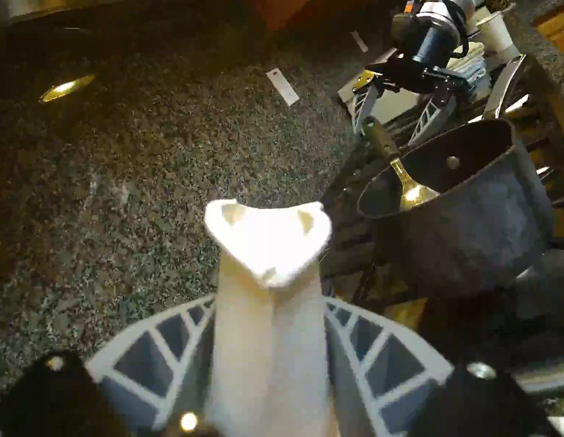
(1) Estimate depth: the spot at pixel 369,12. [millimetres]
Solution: 1846
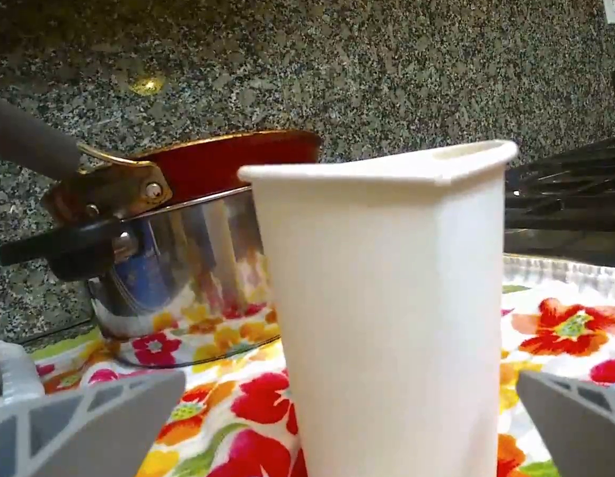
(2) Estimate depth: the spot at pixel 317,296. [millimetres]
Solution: 122
